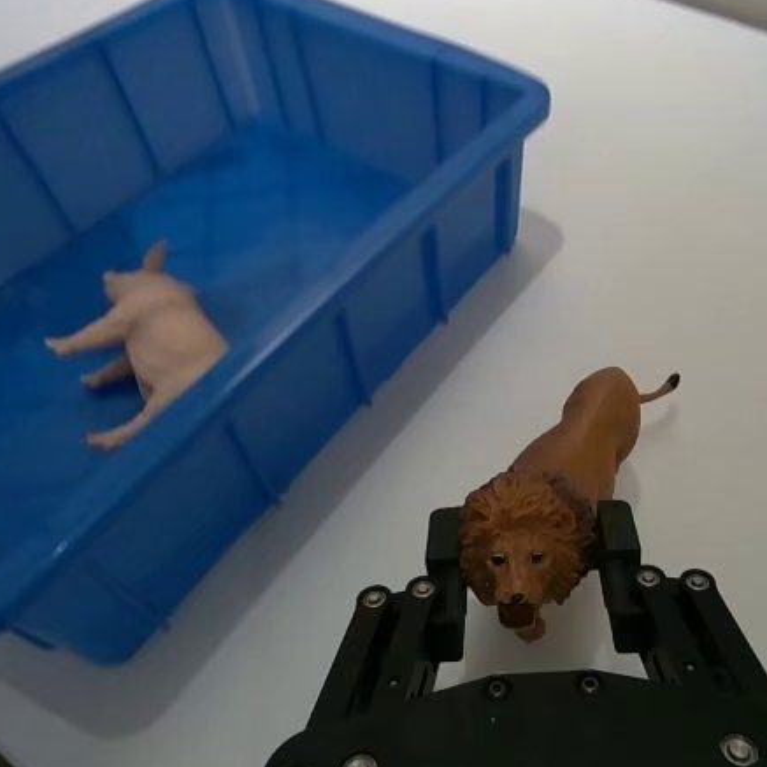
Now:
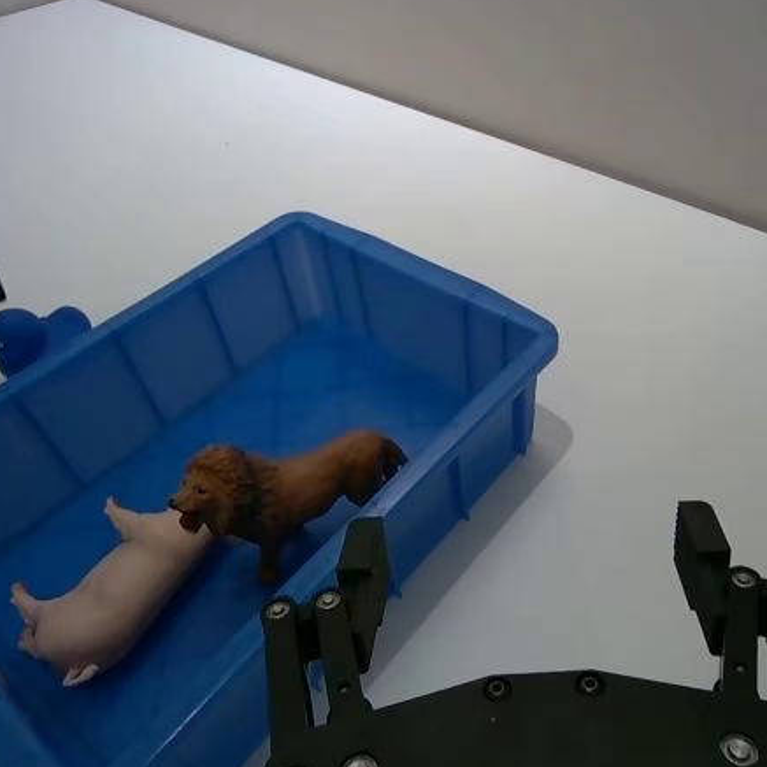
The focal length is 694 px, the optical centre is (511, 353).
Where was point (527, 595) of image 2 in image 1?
[519, 402]
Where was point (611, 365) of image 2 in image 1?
[603, 166]
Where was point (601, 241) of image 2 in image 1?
[584, 41]
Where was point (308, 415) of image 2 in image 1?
[249, 220]
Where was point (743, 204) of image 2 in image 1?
[744, 1]
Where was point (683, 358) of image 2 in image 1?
[684, 158]
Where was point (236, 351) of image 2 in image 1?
[157, 149]
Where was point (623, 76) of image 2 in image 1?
out of view
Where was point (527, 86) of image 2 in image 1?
out of view
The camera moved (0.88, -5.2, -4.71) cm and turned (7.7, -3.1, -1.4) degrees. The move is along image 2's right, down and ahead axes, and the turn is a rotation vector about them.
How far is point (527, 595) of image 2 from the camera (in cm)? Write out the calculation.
Same point in image 1: (519, 402)
Lens distortion: small
Corrected for the turn = (519, 402) rotated by (-7.7, 3.1, 1.4) degrees = (555, 498)
Shift in y = 498 - 595 = -97 px
Pixels from centre = 498 - 353 = 145 px
Depth = (focal length * move down - pixels from centre * move ahead) / shift = (694 * (-5.2) - 145 * (-4.71)) / (-97) = (-3608.8 - (-682.95)) / (-97) = -2925.85 / (-97) = 30.2 cm
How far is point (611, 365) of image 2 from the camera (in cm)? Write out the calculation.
Same point in image 1: (603, 166)
Lens distortion: small
Corrected for the turn = (603, 166) rotated by (-7.7, 3.1, 1.4) degrees = (642, 265)
Shift in y = 265 - 365 = -100 px
Pixels from centre = 265 - 353 = -88 px
Depth = (focal length * move down - pixels from centre * move ahead) / shift = (694 * (-5.2) - (-88) * (-4.71)) / (-100) = (-3608.8 - 414.48) / (-100) = -4023.28 / (-100) = 40.2 cm
